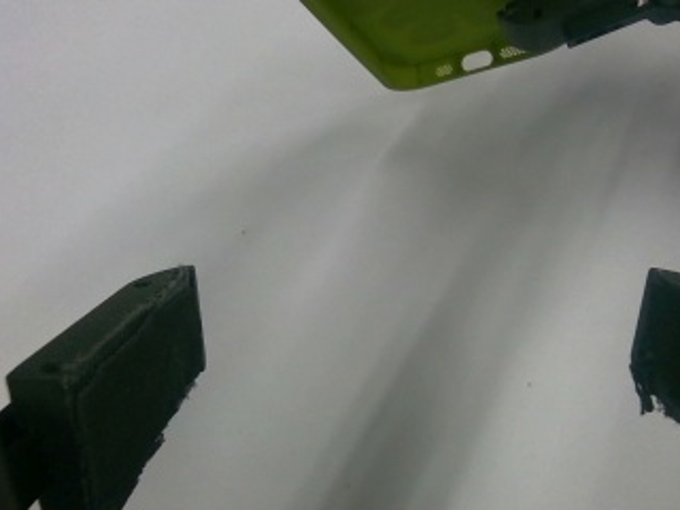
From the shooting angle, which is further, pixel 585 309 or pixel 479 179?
pixel 479 179

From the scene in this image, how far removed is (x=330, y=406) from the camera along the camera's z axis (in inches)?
6.36

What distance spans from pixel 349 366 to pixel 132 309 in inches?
4.10

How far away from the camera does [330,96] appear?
0.755ft

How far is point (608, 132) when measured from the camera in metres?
0.22

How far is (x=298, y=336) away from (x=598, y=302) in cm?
11.9

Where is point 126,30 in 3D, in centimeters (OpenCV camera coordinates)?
(-11.4, -12.0, 25.5)

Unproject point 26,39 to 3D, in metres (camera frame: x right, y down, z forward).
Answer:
(-0.162, -0.112, 0.252)

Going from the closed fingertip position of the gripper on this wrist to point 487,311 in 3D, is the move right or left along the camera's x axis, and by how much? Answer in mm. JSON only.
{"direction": "right", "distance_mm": 39}

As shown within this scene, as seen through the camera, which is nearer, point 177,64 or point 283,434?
point 283,434

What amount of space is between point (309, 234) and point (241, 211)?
3.1 centimetres

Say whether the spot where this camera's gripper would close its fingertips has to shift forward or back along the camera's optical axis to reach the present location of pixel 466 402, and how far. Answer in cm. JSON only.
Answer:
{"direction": "forward", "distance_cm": 4.8}

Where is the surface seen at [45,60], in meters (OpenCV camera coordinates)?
(-0.148, -0.098, 0.244)

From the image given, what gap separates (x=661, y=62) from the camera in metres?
0.24

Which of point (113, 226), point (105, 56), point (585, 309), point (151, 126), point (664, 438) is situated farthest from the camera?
point (105, 56)

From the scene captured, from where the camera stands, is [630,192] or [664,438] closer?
[664,438]

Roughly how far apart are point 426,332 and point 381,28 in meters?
0.11

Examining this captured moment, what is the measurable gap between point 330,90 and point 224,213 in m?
0.09

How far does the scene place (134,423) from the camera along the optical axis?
0.07 metres

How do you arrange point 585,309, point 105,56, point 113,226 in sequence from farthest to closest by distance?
point 105,56 > point 113,226 > point 585,309

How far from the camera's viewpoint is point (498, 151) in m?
0.21

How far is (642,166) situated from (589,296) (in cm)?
7.9

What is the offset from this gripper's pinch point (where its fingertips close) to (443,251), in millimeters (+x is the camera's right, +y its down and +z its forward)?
(24, -9, 76)

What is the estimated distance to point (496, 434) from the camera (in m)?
0.15

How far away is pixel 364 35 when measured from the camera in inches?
6.36

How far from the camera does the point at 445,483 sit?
0.15 metres

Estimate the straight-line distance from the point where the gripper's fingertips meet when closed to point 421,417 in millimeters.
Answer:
68
